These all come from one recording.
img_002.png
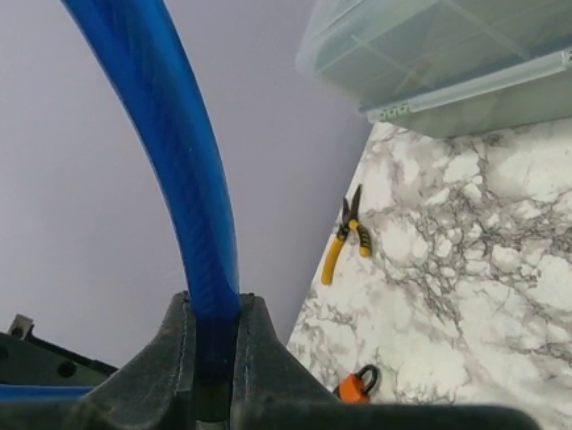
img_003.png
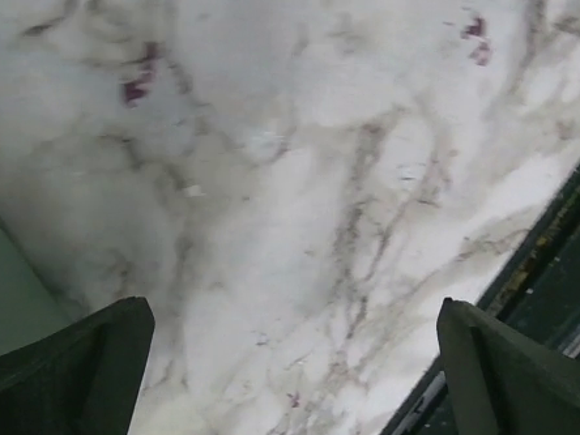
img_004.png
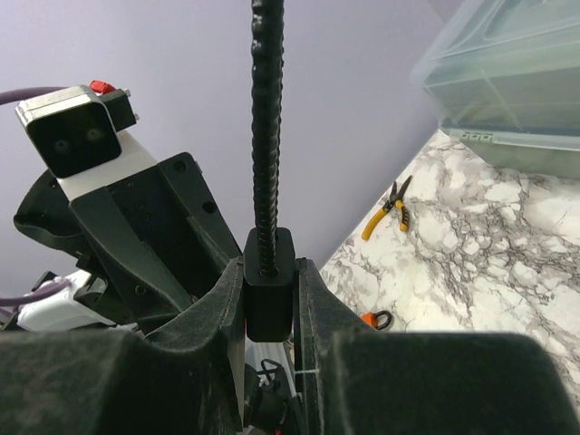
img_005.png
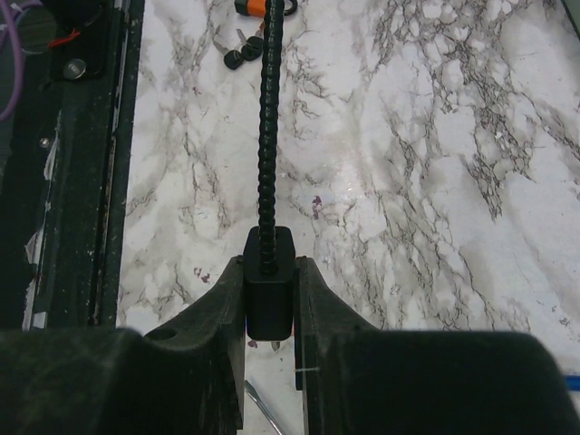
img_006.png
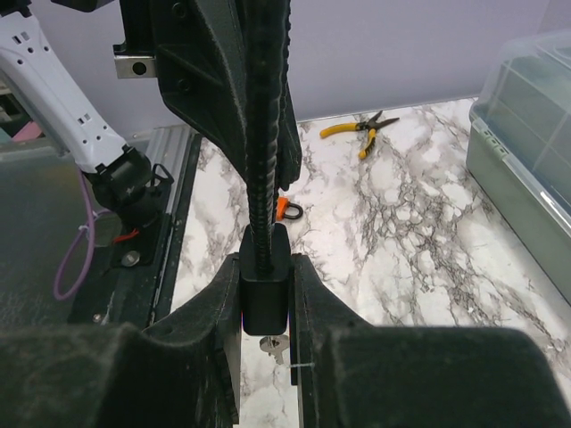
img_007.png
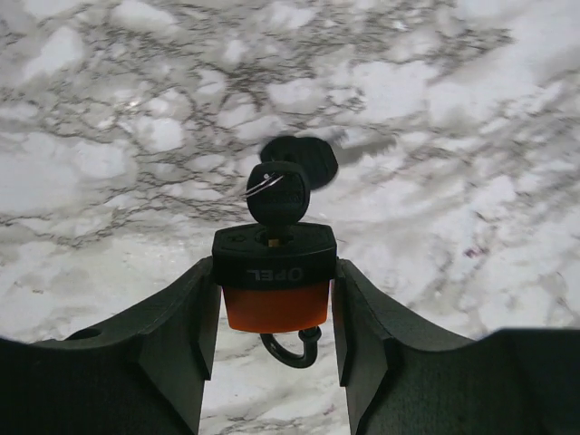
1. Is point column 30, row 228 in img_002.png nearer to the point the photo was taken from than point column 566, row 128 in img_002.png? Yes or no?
No.
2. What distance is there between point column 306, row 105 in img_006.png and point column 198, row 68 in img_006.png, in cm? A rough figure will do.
67
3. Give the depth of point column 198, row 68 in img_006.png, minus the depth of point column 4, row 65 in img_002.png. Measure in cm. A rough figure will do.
-59
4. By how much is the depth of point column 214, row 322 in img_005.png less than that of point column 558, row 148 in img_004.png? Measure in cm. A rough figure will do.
28
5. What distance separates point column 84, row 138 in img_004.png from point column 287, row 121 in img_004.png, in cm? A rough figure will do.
58
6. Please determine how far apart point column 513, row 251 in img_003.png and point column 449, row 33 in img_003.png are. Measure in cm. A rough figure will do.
13
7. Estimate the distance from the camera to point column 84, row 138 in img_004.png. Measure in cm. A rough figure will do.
20
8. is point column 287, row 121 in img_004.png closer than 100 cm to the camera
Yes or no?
Yes.
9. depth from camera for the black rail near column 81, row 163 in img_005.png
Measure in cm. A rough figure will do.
41
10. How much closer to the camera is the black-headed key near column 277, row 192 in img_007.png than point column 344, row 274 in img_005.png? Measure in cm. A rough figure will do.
22
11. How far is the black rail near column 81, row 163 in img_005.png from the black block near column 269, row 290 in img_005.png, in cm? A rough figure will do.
39
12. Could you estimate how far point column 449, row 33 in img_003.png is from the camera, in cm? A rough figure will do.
21
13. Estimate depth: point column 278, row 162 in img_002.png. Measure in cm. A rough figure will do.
87
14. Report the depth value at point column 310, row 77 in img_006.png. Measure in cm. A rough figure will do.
74
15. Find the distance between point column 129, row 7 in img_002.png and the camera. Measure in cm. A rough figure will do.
8
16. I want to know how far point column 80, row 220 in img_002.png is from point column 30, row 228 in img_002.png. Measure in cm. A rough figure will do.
7
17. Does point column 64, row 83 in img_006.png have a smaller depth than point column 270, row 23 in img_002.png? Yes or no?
Yes.
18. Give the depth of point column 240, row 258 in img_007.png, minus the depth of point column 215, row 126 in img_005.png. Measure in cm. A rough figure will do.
-28
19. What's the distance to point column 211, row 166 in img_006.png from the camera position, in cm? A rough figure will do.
70
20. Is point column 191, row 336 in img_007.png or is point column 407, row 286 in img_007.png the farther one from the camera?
point column 407, row 286 in img_007.png
